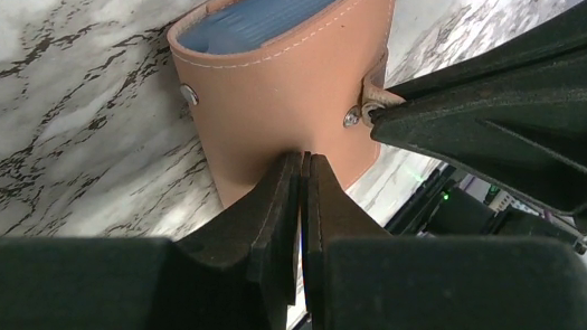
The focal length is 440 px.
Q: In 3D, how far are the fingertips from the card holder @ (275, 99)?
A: Looks like 3.6 centimeters.
